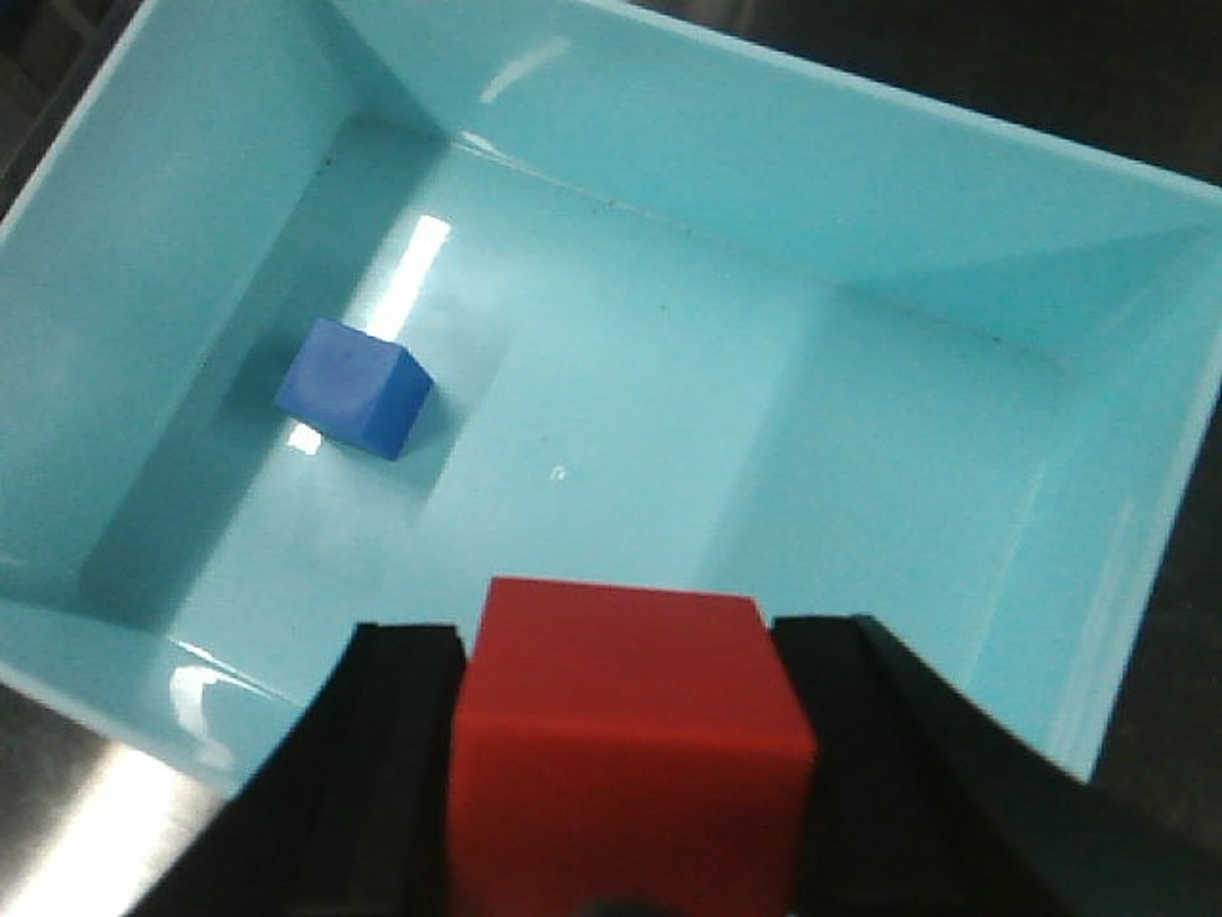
Give your best guess for how wide the small blue cube at (354, 388) is. Answer in centimeters. Digits only. -> 4.7
I want to know how far the small blue cube at (354, 388) is from the glossy red cube at (621, 660). Answer in centimeters. Digits only. -> 24.2
Which one is less deep in the scene, the glossy red cube at (621, 660) or the light turquoise rectangular plastic tub at (115, 251)? -> glossy red cube
The small blue cube at (354, 388) is how far from the camera in centimeters? Digits only. -> 32.2
